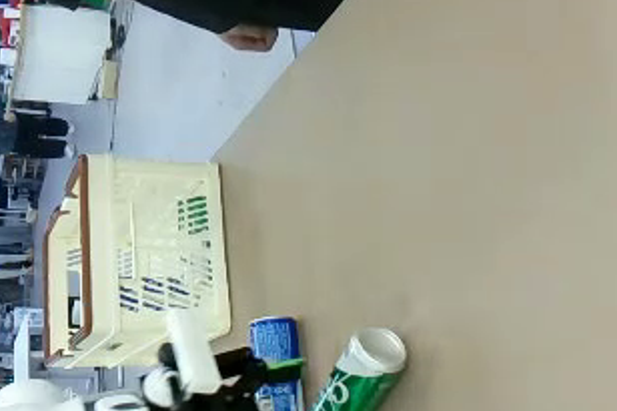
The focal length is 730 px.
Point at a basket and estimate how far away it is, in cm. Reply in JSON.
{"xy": [133, 247], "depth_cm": 95.6}
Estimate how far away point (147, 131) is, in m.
4.10
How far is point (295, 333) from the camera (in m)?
0.78
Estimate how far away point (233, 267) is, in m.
0.98
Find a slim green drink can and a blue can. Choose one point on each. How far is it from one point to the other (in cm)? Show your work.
Slim green drink can: at (373, 361), depth ~ 58.7 cm
Blue can: at (275, 333), depth ~ 77.4 cm
Difference across the image ~ 6.5 cm
Depth difference = 77.4 - 58.7 = 18.7 cm
Straight-line distance = sqrt(difference across the image**2 + depth difference**2) = sqrt(6.5**2 + 18.7**2) = 19.8 cm
